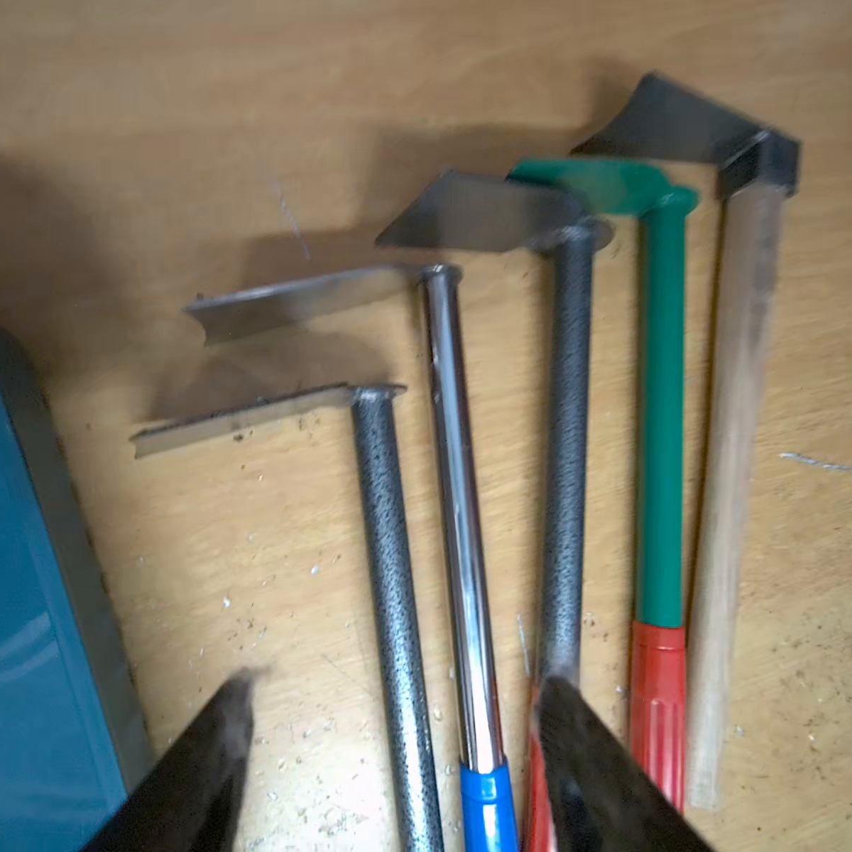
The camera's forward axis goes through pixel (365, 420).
I'm trying to figure out where the blade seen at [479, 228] is compared to the tips of the gripper fingers. Can you give me x, y, z in cm? The axes follow the camera: x right, y up, z forward. 4.8, 14.2, 13.7
